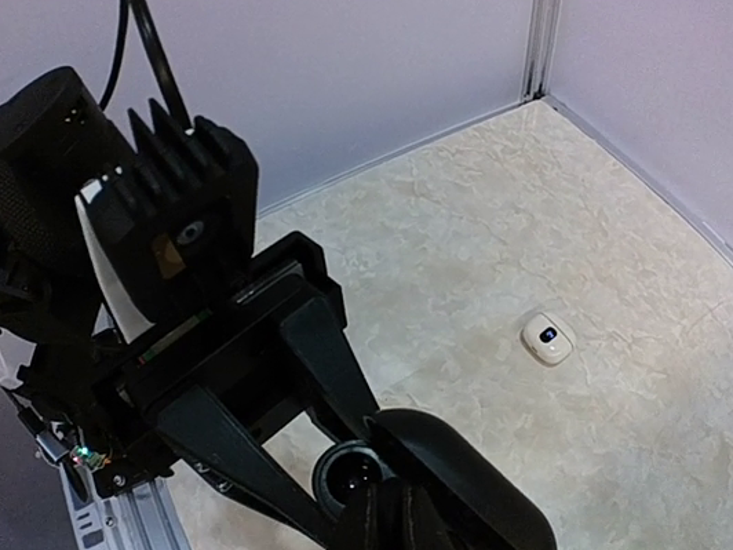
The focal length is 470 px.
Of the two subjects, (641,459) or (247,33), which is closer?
(641,459)

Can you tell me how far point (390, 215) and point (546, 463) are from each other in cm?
34.3

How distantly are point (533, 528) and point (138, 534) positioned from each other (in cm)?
43.8

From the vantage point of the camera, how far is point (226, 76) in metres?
0.48

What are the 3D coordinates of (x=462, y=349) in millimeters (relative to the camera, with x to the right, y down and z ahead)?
(98, 76, 470)

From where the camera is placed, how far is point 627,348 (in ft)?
1.47

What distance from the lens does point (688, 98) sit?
47.6 centimetres

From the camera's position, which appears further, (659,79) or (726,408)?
(659,79)

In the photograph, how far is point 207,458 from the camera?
123 millimetres

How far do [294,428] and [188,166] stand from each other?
393 millimetres

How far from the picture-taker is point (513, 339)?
469 millimetres

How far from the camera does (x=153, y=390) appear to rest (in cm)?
13.0

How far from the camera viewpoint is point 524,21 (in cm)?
62.9

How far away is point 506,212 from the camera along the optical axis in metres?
0.57

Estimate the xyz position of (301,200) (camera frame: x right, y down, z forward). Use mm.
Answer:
(-87, -98, 614)

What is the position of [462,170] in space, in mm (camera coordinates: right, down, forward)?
(129, -142, 617)

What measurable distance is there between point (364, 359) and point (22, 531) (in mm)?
451

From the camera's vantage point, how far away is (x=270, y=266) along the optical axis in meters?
0.17

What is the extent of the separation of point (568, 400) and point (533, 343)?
0.07 metres

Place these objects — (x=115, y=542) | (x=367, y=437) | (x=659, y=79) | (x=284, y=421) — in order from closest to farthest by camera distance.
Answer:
(x=367, y=437), (x=284, y=421), (x=115, y=542), (x=659, y=79)

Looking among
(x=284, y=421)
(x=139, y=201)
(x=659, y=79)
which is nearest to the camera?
(x=139, y=201)

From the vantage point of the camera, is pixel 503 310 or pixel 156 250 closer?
pixel 156 250

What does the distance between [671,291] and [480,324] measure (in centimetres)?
24.4
